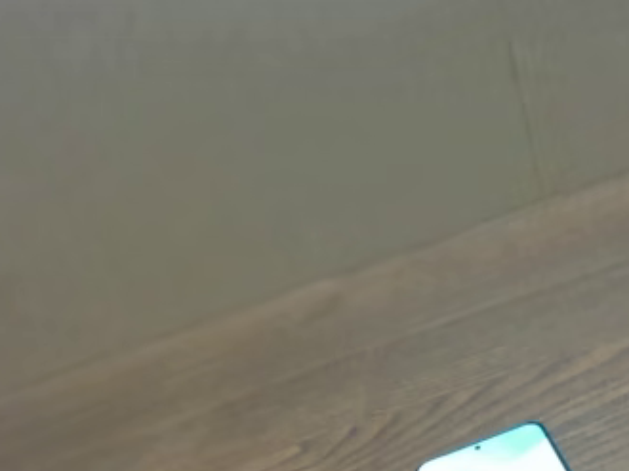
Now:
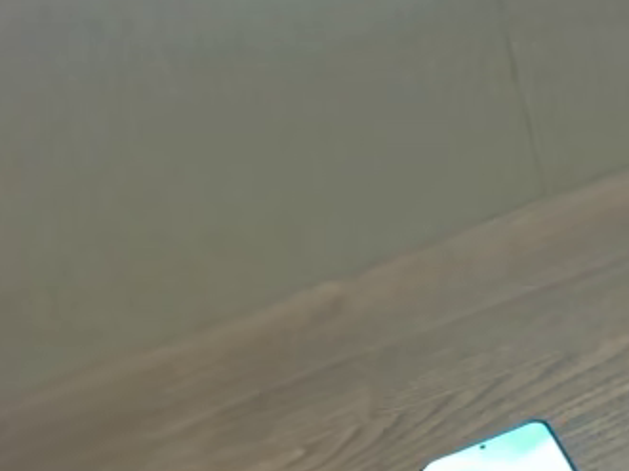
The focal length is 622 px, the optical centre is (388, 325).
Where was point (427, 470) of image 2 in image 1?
[422, 470]
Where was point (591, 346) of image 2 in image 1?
[587, 348]
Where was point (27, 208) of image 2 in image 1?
[24, 201]
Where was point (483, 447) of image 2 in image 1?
[478, 448]
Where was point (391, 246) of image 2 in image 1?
[389, 246]
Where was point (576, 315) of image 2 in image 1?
[573, 318]
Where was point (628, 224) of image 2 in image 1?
[625, 227]
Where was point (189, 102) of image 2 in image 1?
[189, 97]
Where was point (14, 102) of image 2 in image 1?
[12, 93]
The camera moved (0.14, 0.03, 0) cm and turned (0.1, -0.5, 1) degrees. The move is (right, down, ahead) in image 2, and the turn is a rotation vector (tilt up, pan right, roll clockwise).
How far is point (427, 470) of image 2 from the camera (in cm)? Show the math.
Match in image 1: (422, 470)
Lens distortion: small
With the camera's turn undone = (422, 470) rotated by (-0.1, 0.5, -1) degrees = (430, 471)
Shift in x = 430 - 427 = 3 px, too small to triangulate
Estimated depth ~ 34.1 cm
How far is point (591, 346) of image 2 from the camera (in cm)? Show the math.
Match in image 1: (587, 348)
Lens distortion: small
With the camera's turn undone = (587, 348) rotated by (-0.1, 0.5, -1) degrees = (593, 346)
Shift in x = 593 - 591 = 2 px, too small to triangulate
Estimated depth ~ 39.3 cm
